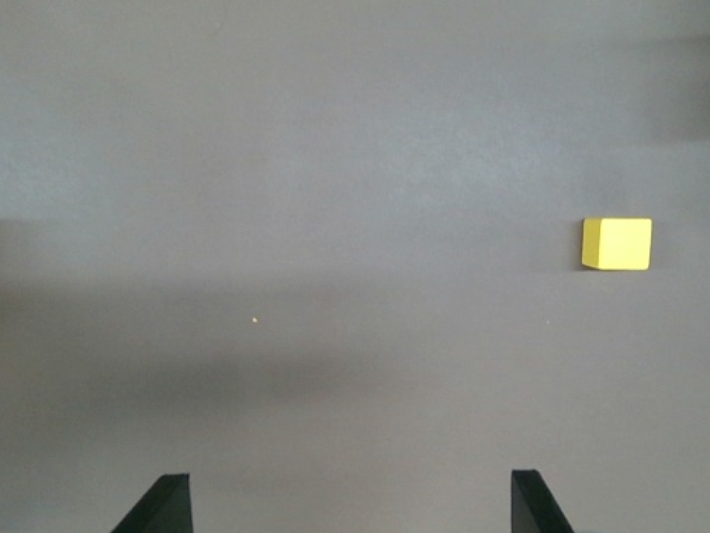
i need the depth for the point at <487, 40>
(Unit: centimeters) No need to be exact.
54 cm
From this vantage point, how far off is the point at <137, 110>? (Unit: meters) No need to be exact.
0.57 m
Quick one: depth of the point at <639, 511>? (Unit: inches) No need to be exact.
23 in
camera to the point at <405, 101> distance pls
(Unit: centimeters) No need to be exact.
55 cm
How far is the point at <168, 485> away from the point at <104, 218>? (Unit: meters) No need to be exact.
0.48 m
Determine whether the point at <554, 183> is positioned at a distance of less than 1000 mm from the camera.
yes
